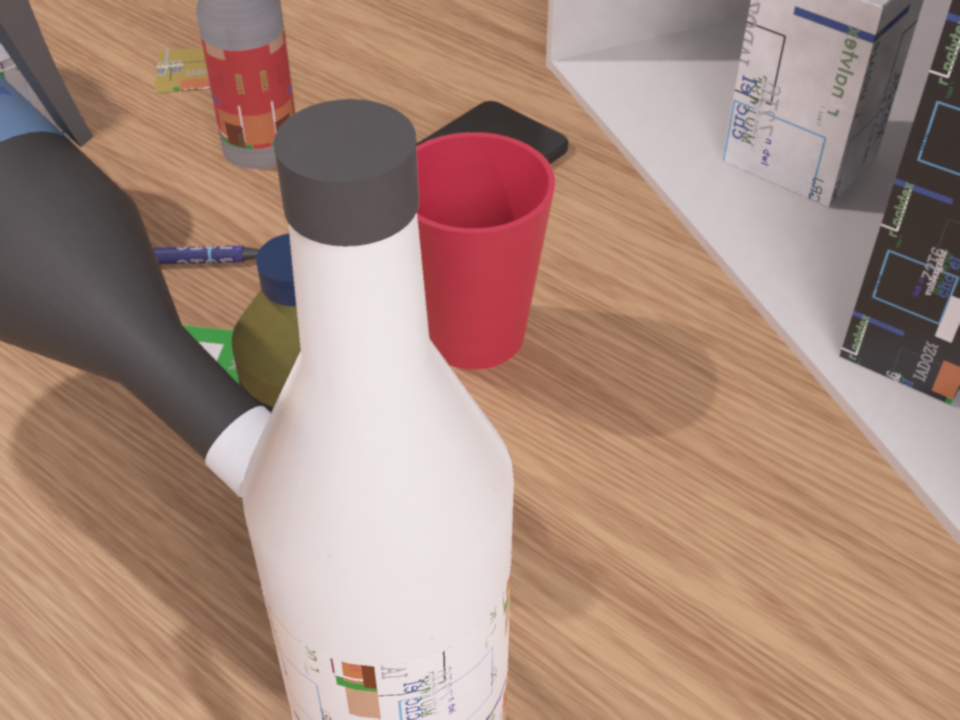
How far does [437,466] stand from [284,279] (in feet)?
0.592

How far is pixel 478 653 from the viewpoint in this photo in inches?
13.67

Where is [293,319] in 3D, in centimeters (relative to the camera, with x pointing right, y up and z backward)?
(-7.4, 1.6, -46.6)

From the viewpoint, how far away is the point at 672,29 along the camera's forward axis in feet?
2.746

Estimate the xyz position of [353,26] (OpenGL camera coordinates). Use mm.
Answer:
(-93, 245, -859)

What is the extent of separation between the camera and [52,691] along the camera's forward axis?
0.486 m

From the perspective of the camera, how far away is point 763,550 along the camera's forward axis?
53.6 cm

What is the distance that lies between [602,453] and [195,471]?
0.653 feet

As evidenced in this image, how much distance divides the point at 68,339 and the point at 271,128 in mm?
322

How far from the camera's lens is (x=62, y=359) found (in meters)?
0.440

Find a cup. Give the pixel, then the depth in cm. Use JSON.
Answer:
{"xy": [482, 262], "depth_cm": 55.0}

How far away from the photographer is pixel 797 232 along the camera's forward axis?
2.243ft

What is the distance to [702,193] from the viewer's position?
0.709m

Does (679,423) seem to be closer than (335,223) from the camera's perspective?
No

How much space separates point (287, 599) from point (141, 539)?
0.244 metres

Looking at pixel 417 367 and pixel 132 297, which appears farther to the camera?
pixel 132 297

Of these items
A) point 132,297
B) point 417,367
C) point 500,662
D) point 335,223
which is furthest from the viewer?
point 132,297

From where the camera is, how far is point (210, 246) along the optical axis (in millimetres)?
671
